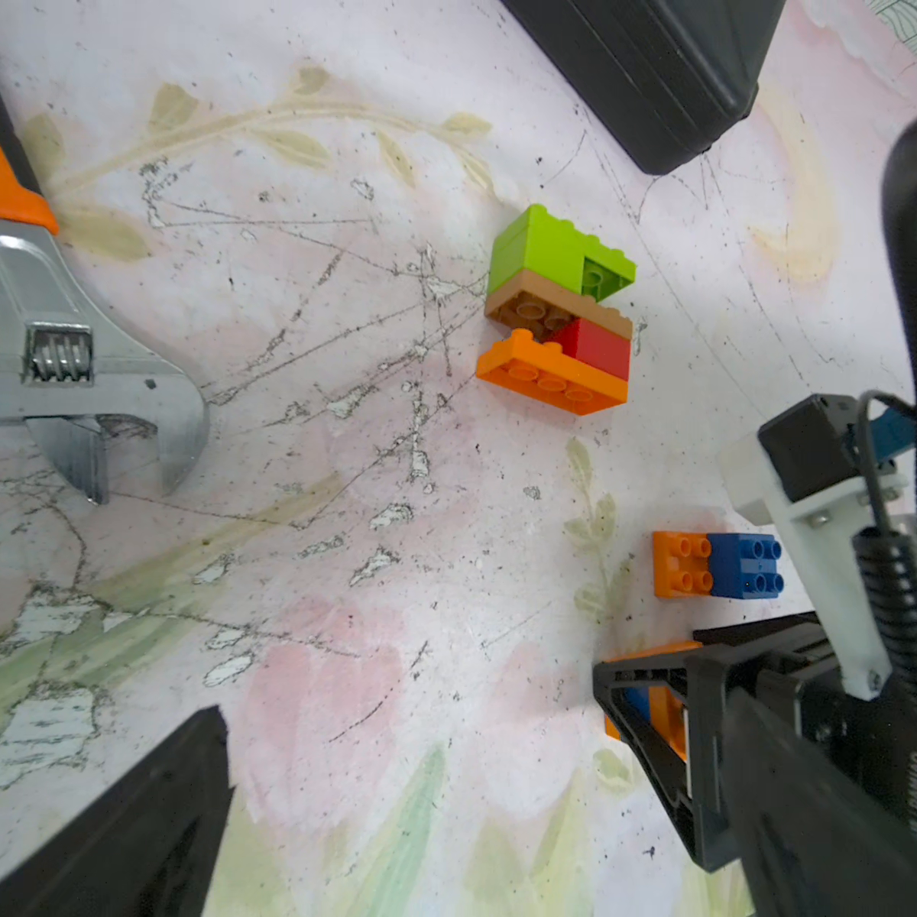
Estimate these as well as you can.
[INFO] TCP delta to the wrench: 12 cm to the left, 4 cm up and 8 cm forward
[INFO] vertical error from the gripper axis to the black plastic case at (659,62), wrist view: 13 cm up
[INFO] the long orange lego brick at (526,367) left/right from fingers: 2 cm to the right
[INFO] Gripper-view vertical move to the long orange lego brick at (526,367): up
[INFO] lateral correction for the black plastic case: right
